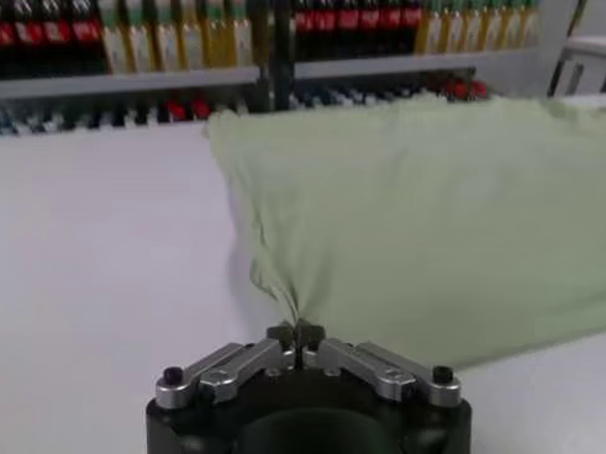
**Question:** Which sits further from the lens, the surface at 147,221 or the surface at 386,278?
**Answer:** My answer is the surface at 147,221.

**Question:** Assess if the surface at 128,80 is at a larger distance from the camera than the surface at 124,103. Answer yes or no.
**Answer:** No

**Question:** How far does the surface at 309,28 lie from the point of view of this shot? I need it in centimeters.
**Answer:** The surface at 309,28 sits about 123.2cm away.

**Question:** whether the surface at 151,52 is farther from the viewer than the surface at 473,209
Answer yes or no.
**Answer:** Yes

**Question:** How far is the surface at 147,221 located from the surface at 128,80? I need it in centimeters.
**Answer:** About 93.8cm, straight-line.

**Question:** Say how far the surface at 309,28 is from the surface at 473,209. I need it in centimeters.
**Answer:** They're about 103.5cm apart.

